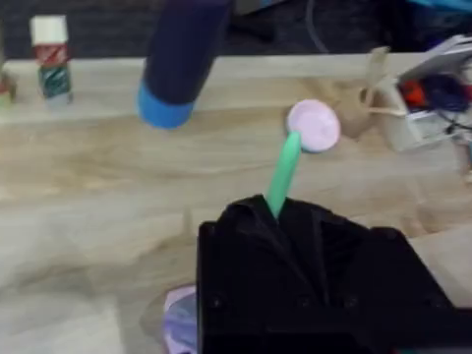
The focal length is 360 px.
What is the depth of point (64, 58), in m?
0.36
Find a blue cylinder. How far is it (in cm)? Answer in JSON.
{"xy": [189, 33], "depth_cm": 32.9}
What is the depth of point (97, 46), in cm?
148.6
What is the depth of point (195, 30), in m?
0.33
